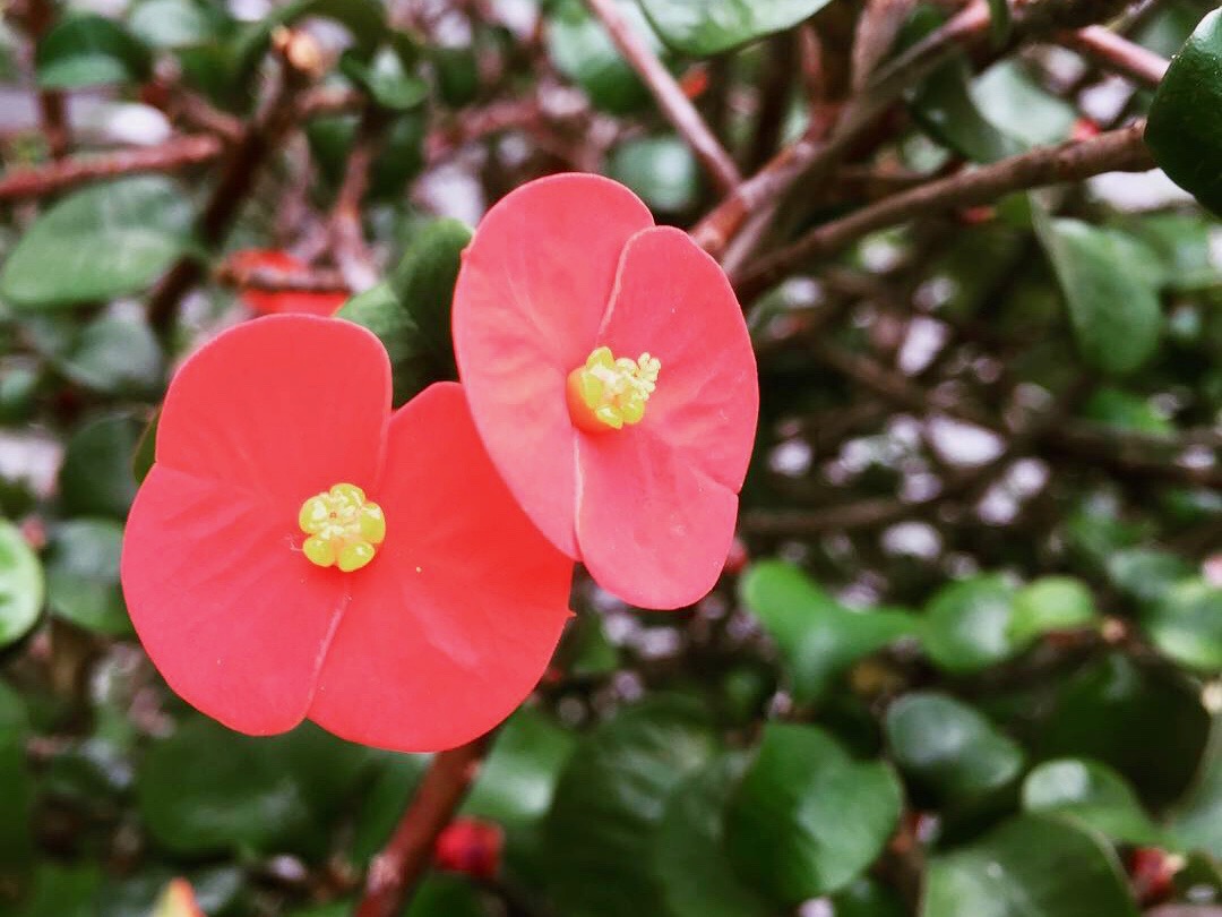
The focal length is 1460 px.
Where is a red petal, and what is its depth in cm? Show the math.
Pixel: (538, 330)
Endpoints: (527, 513), (560, 174)
Span in pixels = √((560 − 527)² + (513 − 174)²) = 341 px
Physical span ≈ 2.0 cm
Depth = focal length × physical span / span in pixels = 1460 × 2.0 / 341 = 8.6 cm
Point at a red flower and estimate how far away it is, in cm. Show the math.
Pixel: (346, 506)
Endpoints: (170, 393), (507, 712)
Span in pixels = √((507 − 170)² + (712 − 393)²) = 464 px
Physical span ≈ 2.8 cm
Depth = focal length × physical span / span in pixels = 1460 × 2.8 / 464 = 8.8 cm
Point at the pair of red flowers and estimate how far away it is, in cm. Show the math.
Pixel: (445, 483)
Endpoints: (152, 654), (738, 307)
Span in pixels = √((738 − 152)² + (654 − 307)²) = 681 px
Physical span ≈ 4.2 cm
Depth = focal length × physical span / span in pixels = 1460 × 4.2 / 681 = 9.0 cm
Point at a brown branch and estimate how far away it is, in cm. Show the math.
Pixel: (958, 195)
Endpoints: (734, 283), (1142, 136)
Span in pixels = √((1142 − 734)² + (283 − 136)²) = 434 px
Physical span ≈ 3.2 cm
Depth = focal length × physical span / span in pixels = 1460 × 3.2 / 434 = 10.8 cm
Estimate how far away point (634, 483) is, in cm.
9.3
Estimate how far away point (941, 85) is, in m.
0.123
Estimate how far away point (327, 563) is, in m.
0.090
